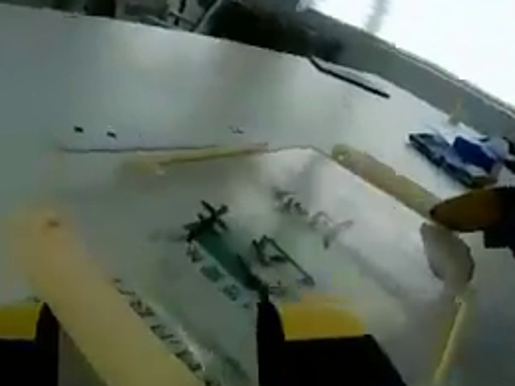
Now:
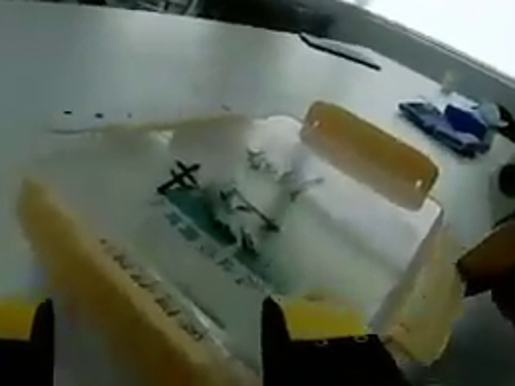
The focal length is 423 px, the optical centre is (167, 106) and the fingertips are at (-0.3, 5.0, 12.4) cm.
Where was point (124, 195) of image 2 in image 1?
[138, 230]
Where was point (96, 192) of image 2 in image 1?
[109, 226]
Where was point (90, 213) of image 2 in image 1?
[101, 248]
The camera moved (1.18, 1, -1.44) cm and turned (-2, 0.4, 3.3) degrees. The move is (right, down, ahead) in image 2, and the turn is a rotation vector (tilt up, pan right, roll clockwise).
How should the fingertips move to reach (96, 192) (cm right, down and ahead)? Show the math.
Match in image 1: (109, 226)
Lens distortion: too large to triangulate
Estimated depth ≈ 16.2 cm
Right of the camera = (x - centre x) · depth / focal length = (96 - 167) · 16.2 / 423 = -2.7 cm
Down from the camera = (y - centre y) · depth / focal length = (192 - 106) · 16.2 / 423 = 3.3 cm
Offset = (right, down, depth) - fingertips = (-2.7, 3.3, 16.2) - (-0.3, 5.0, 12.4) = (-2.4, -1.7, 3.8) cm
Between the fingers? no
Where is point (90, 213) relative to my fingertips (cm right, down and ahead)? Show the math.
Match in image 1: (101, 248)
Lens distortion: too large to triangulate
Estimated depth ≈ 15.0 cm
Right of the camera = (x - centre x) · depth / focal length = (90 - 167) · 15.0 / 423 = -2.7 cm
Down from the camera = (y - centre y) · depth / focal length = (213 - 106) · 15.0 / 423 = 3.8 cm
Offset = (right, down, depth) - fingertips = (-2.7, 3.8, 15.0) - (-0.3, 5.0, 12.4) = (-2.4, -1.2, 2.6) cm
Between the fingers? no
